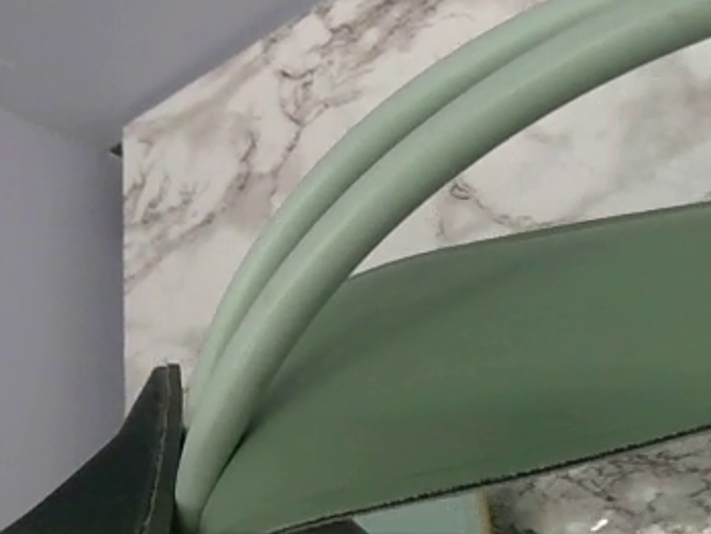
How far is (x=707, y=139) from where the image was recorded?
336 mm

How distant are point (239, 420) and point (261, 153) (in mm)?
409

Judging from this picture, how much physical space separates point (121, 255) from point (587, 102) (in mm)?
353

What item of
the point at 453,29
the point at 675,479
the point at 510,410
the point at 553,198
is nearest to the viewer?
the point at 510,410

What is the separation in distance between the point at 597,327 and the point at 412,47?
0.377 metres

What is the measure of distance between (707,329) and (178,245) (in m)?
0.455

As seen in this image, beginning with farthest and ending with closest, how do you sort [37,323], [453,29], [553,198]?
[37,323], [453,29], [553,198]

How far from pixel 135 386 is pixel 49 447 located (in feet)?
0.217

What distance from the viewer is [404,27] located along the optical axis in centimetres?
44.5

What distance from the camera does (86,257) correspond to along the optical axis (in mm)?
558

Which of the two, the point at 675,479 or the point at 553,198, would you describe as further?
the point at 553,198

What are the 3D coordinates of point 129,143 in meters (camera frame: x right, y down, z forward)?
(-0.165, -0.090, 0.568)

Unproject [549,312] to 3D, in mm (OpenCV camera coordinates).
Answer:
(19, 5, 84)

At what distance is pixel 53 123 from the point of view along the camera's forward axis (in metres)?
0.567

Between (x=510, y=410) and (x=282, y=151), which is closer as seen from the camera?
(x=510, y=410)

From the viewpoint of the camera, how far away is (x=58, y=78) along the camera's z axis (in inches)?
20.73

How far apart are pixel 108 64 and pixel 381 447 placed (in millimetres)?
500

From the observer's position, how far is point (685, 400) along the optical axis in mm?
71

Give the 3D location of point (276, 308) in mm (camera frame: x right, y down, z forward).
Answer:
(-9, 4, 85)

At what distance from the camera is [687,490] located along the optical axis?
0.306 metres

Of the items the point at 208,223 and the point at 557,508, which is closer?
the point at 557,508

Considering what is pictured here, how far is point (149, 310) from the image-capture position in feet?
1.665

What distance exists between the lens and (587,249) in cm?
9.1
